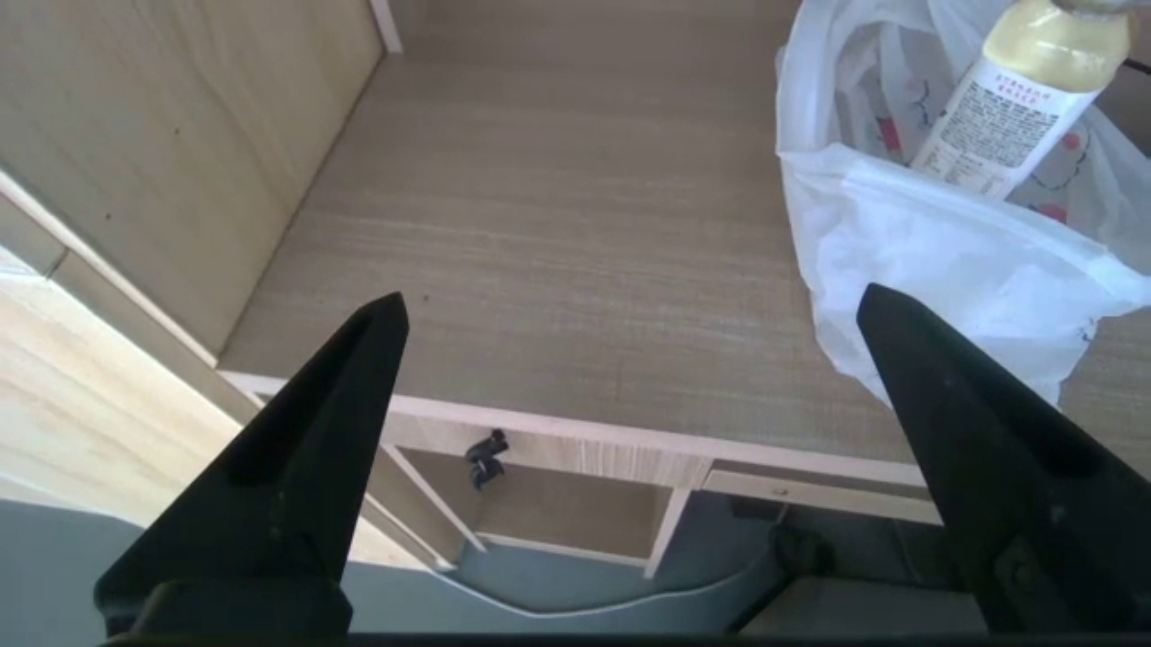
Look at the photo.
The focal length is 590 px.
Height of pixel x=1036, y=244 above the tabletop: 12 cm.
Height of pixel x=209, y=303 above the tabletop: 3 cm.
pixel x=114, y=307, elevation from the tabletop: 7 cm.
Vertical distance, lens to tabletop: 32 cm.
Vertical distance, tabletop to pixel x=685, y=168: 0 cm.
